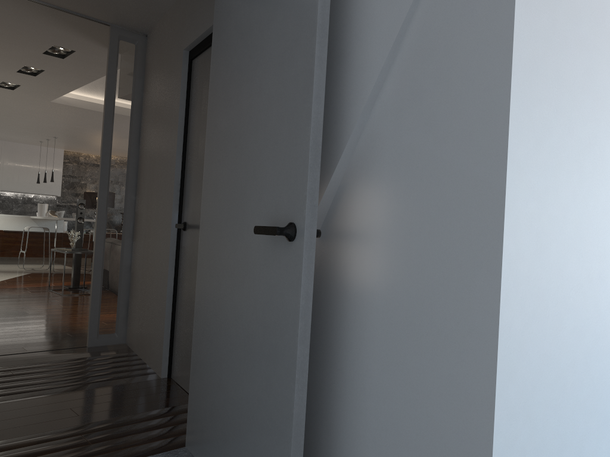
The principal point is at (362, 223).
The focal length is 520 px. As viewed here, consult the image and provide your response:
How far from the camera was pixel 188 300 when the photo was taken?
3126mm

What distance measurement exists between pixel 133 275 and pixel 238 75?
8.71ft

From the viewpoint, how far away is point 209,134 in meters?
2.29

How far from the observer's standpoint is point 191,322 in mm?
3055

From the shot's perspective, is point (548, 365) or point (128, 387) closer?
point (548, 365)

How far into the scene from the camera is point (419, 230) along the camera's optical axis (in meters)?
1.40

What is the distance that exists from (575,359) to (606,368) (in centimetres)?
16

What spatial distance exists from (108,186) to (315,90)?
314 centimetres

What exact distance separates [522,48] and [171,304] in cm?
281

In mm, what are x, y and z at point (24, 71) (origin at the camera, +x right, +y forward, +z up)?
(-3630, 5622, 1628)

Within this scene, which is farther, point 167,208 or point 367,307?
point 167,208

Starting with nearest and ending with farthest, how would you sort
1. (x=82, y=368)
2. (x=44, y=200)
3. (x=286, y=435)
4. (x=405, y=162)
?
(x=405, y=162)
(x=286, y=435)
(x=82, y=368)
(x=44, y=200)

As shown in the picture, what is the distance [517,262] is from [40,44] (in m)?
5.01

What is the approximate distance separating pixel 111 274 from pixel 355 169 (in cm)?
319

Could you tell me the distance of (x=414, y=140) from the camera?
144 centimetres

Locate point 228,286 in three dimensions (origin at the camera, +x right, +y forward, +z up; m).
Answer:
(-0.51, 2.00, -0.24)

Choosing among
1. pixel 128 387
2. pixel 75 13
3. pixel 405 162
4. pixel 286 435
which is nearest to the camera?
pixel 405 162

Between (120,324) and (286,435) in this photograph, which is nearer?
(286,435)

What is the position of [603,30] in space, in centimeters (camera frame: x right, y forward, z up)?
(65, 141, 52)

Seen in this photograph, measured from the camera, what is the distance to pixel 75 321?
16.4 ft

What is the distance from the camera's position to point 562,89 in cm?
130

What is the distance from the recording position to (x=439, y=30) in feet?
4.54

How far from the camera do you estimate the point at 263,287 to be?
1751 mm
